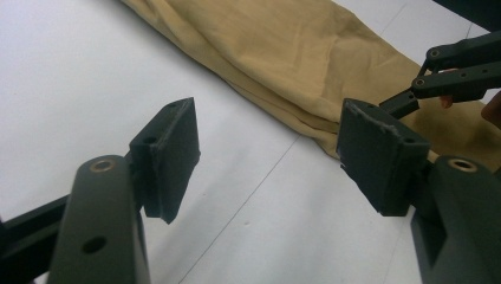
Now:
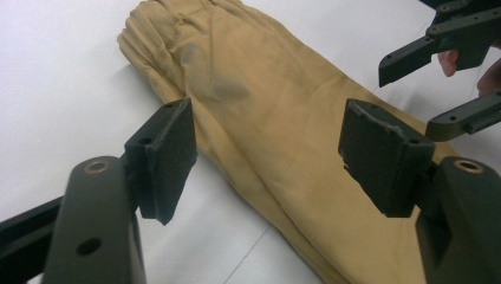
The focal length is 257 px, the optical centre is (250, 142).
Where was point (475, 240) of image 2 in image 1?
on the gripper
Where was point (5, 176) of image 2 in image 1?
out of view
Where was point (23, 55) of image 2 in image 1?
out of view
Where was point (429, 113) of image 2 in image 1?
hidden
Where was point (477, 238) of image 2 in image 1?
on the gripper
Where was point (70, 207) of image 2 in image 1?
on the gripper
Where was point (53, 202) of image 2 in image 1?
on the gripper
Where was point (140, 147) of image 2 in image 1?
on the gripper
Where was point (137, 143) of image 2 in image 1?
on the gripper
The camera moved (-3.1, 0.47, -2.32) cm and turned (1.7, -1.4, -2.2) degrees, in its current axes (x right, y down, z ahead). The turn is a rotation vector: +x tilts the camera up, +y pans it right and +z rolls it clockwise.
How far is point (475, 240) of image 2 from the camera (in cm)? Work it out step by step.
Same point in image 1: it moves with the camera, so can't triangulate
Estimated depth ≈ 5.0 cm
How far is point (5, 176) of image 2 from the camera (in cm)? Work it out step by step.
Same point in image 1: out of view, so can't triangulate
Estimated depth ≈ 14.0 cm
